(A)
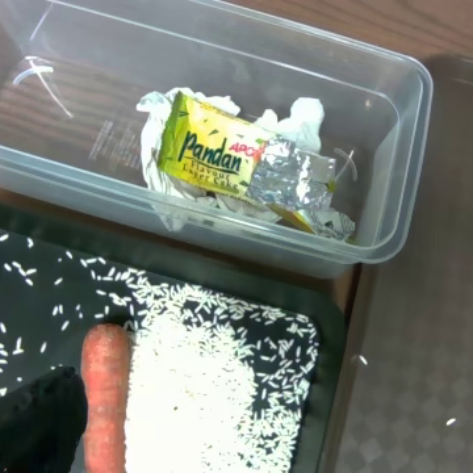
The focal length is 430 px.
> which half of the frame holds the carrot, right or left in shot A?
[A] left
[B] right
A
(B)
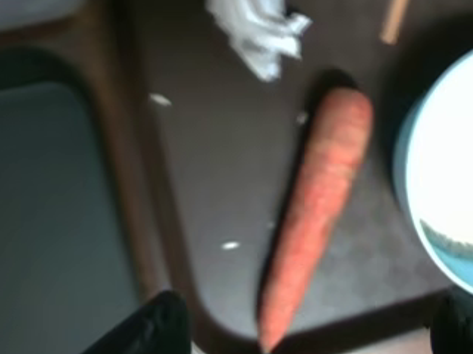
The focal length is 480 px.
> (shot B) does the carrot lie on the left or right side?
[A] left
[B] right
B
